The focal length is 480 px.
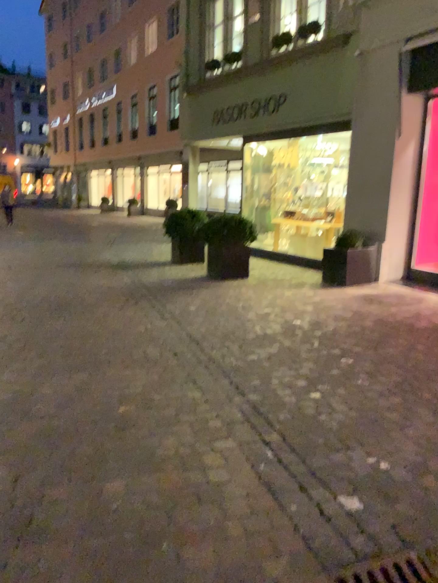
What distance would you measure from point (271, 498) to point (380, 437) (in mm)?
831

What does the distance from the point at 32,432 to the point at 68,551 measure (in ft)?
3.11

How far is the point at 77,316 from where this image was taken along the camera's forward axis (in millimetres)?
4895

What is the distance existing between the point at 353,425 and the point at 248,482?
2.72 ft

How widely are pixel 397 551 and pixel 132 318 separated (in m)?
3.52

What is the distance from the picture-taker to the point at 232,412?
9.50ft

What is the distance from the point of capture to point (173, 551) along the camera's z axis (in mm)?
1713

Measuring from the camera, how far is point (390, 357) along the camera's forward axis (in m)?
3.84

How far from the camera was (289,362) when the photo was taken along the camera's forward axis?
376 centimetres

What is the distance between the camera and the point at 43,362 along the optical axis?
3.56 m

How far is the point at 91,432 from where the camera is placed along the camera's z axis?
254cm

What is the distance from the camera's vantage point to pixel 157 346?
407 centimetres

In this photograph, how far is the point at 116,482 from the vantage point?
2.11 metres

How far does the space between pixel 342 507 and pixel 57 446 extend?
1369 millimetres

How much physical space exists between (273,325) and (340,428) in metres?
2.13

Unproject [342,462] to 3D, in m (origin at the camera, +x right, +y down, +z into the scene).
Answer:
(0.61, 0.87, 2.36)

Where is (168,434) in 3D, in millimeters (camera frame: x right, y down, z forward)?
(-263, 802, 2576)

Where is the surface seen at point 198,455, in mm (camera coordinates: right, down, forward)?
(-97, 846, 2391)
